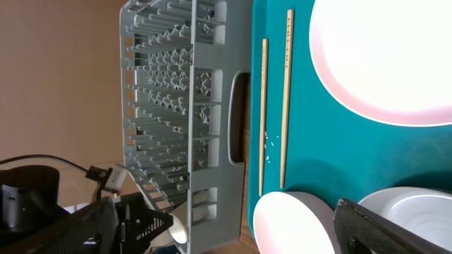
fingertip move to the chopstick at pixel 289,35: Right 8 cm; up 6 cm; forward 24 cm
